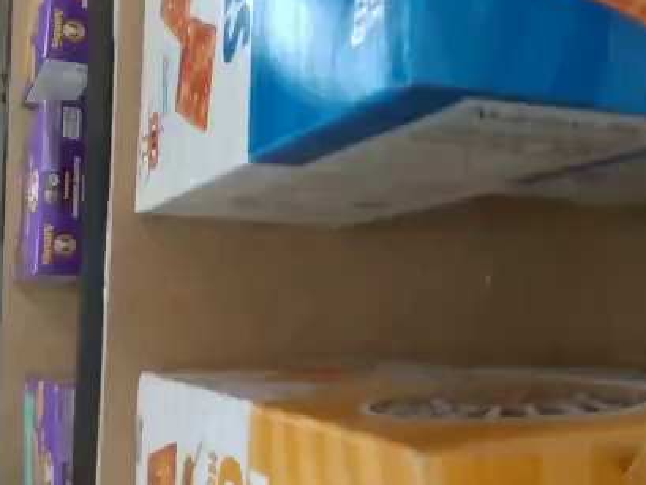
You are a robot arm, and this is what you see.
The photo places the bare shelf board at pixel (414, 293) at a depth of 364 millimetres.
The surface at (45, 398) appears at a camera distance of 818 millimetres.
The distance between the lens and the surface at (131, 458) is 320 millimetres.
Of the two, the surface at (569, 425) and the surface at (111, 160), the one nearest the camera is the surface at (569, 425).
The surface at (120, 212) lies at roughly 327 millimetres from the camera.
